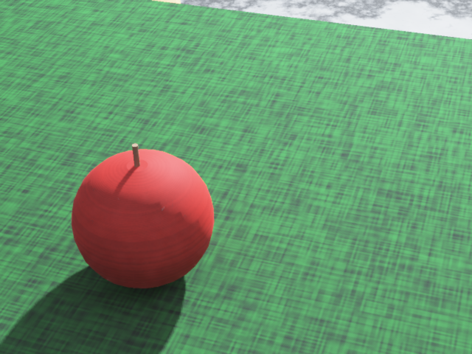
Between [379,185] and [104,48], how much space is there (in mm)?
227

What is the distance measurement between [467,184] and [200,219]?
0.15m

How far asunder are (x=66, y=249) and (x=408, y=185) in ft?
0.57

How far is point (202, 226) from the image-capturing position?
349mm

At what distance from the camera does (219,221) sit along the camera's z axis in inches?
16.00

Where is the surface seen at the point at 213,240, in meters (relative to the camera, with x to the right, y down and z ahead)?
(-0.011, 0.030, 0.395)

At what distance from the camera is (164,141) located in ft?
1.52

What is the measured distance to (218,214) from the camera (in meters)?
0.41

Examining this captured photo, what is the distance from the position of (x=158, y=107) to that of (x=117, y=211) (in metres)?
0.17

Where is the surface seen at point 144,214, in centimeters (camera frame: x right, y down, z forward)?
(-3.7, 1.5, 33.4)

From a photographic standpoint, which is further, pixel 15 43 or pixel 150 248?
pixel 15 43

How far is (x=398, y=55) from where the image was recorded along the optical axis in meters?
0.54

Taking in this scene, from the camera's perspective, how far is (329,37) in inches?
22.15

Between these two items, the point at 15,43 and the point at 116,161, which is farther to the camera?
the point at 15,43

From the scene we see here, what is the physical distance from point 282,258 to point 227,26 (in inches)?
9.62

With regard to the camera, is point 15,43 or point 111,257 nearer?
point 111,257

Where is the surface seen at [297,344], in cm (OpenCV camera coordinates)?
(2.5, 6.9, 34.1)

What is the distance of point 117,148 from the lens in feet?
1.51

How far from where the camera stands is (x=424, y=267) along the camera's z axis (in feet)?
1.24

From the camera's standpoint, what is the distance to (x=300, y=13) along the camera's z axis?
2062 mm

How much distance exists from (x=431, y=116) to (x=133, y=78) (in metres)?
0.18
